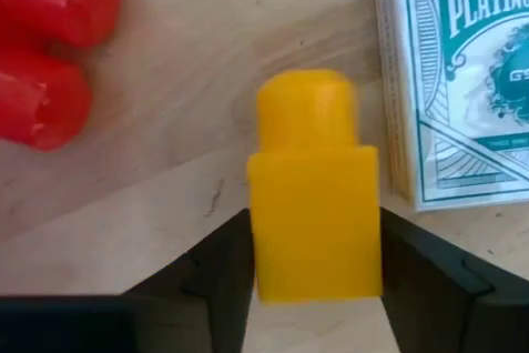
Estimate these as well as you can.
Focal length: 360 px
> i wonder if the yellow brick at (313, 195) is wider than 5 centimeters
No.
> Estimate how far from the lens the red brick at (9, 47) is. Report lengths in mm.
91 millimeters.
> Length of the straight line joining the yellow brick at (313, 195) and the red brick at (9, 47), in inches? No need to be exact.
3 inches.
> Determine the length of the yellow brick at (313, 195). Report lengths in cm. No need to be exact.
6 centimeters.
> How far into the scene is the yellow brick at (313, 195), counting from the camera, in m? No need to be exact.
0.09 meters.
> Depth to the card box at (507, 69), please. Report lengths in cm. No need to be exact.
9 centimeters.
